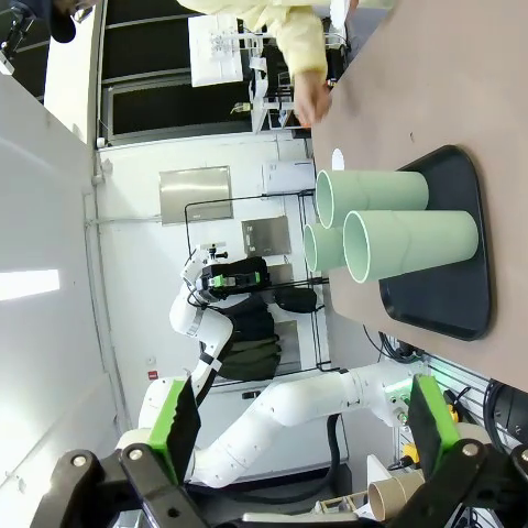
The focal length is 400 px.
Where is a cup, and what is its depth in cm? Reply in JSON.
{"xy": [342, 191], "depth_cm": 53.2}
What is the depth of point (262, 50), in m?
2.765
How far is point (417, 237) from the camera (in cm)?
44.4
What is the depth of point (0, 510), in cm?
137.0
